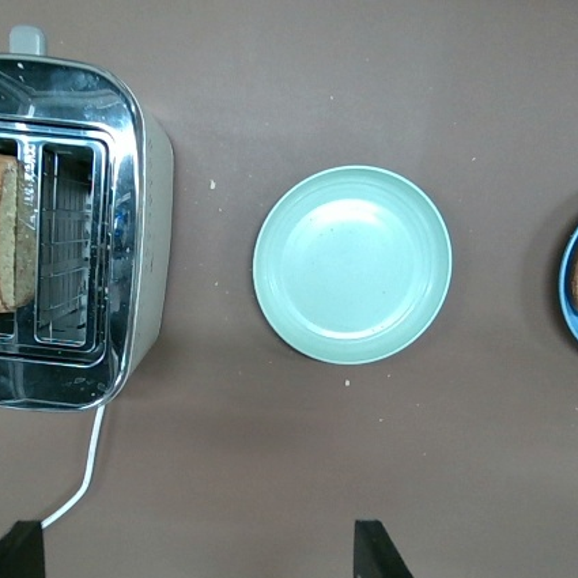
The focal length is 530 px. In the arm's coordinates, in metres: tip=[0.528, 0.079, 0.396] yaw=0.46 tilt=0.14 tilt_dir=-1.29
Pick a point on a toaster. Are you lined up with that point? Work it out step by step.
Toaster: at (150, 178)
Going straight down, the gripper lands at: (233, 303)
Gap right in the picture ≈ -0.056 m
Gap up in the picture ≈ 0.121 m
Picture right, in the arm's axes = (cos(yaw), sin(yaw)) = (cos(0.46), sin(0.46)) = (0.896, 0.444)
Picture up, in the arm's axes = (-sin(yaw), cos(yaw)) = (-0.444, 0.896)
Move = gap right × picture right + gap up × picture up = -0.056 × (0.896, 0.444) + 0.121 × (-0.444, 0.896) = (-0.104, 0.084) m
Target = tip + move = (0.528, 0.079) + (-0.104, 0.084) = (0.424, 0.163) m
Length of the move = √((-0.104)² + 0.084²) = 0.134 m
Lined up (within 0.02 m)? 0.134 ≥ 0.02, so no
